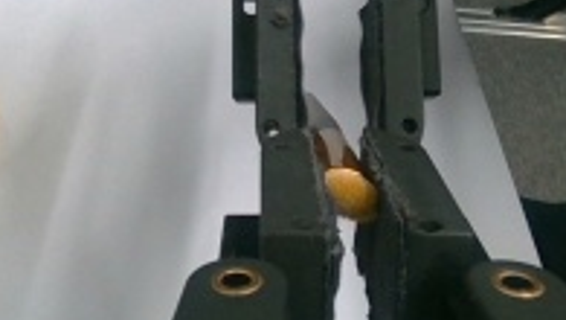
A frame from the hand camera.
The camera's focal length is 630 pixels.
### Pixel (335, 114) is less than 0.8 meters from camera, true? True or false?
True

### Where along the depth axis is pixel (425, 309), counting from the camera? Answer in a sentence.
Pixel (425, 309) sits about 0.082 meters away.

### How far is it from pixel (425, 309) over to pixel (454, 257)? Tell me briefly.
0.008 meters or so.

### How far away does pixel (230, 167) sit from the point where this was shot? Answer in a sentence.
That's 0.308 meters.

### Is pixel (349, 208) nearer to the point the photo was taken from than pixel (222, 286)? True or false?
False

